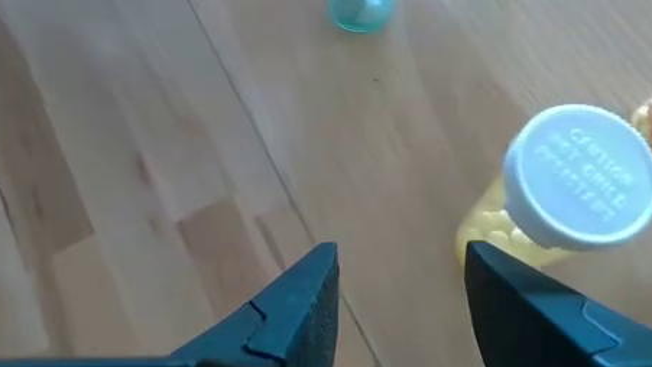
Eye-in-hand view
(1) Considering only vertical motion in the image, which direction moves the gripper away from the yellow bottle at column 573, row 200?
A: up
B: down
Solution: B
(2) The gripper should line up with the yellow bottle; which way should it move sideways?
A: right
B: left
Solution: A
